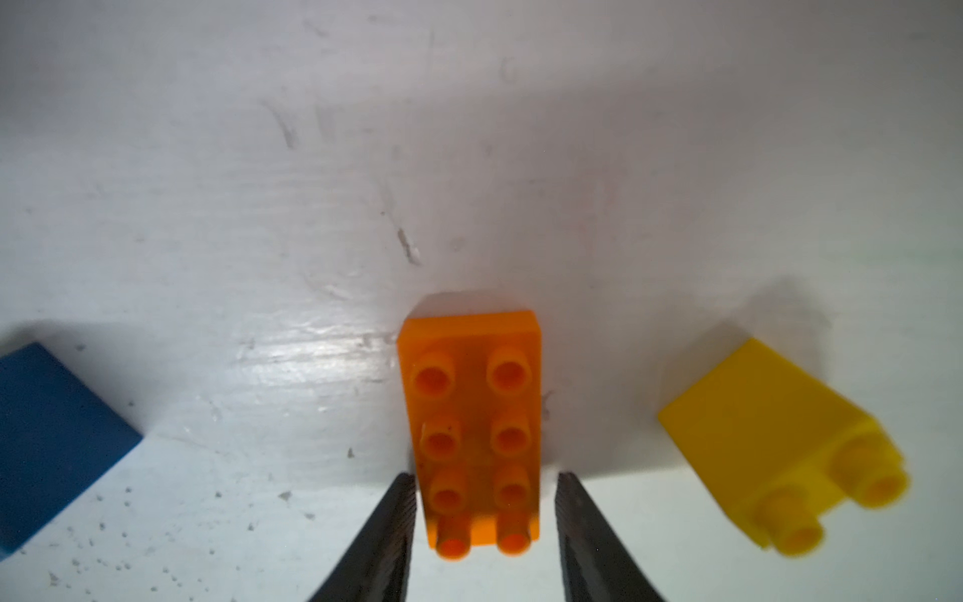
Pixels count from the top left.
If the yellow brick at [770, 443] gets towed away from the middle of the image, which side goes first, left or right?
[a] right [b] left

a

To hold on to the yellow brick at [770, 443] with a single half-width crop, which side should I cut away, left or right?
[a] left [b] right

a

